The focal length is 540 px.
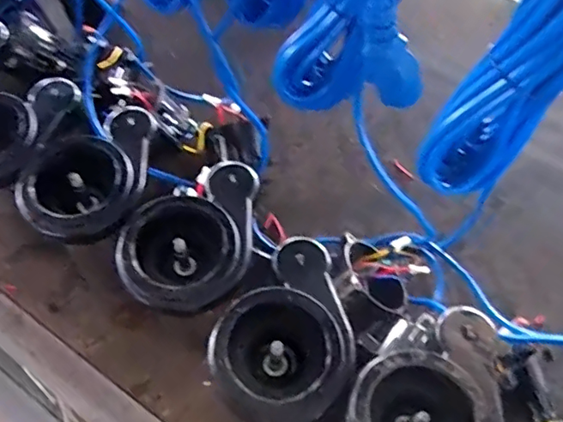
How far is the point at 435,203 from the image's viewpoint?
2.402 feet

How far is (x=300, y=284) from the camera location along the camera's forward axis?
1.620 feet

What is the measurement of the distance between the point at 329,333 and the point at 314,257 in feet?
0.254

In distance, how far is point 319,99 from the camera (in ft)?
1.406

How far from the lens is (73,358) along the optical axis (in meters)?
0.629

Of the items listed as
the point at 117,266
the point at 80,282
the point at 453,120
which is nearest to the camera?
the point at 453,120

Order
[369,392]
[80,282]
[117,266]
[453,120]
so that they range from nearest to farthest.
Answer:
[453,120] < [369,392] < [117,266] < [80,282]

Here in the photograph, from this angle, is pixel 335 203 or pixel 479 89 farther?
pixel 335 203

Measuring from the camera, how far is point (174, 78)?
3.269 feet

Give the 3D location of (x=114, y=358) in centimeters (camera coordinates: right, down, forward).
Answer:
(-19.6, 17.3, 62.8)

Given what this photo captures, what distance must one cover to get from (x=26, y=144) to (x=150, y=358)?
276 mm

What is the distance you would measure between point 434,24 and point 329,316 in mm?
498

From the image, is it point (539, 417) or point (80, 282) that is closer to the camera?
point (539, 417)

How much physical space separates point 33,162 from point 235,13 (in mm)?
261

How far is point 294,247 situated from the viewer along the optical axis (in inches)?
20.50

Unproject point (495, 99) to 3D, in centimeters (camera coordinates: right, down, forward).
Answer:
(12.7, -6.6, 32.6)

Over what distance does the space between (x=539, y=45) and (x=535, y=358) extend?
379 mm

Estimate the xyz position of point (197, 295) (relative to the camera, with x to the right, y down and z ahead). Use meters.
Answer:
(-0.077, 0.077, 0.491)

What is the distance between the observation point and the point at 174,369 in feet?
2.029

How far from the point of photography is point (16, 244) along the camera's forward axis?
71.7 centimetres

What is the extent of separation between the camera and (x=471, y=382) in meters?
0.448

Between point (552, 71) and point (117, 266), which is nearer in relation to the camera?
point (552, 71)

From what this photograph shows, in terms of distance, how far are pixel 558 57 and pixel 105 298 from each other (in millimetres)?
544
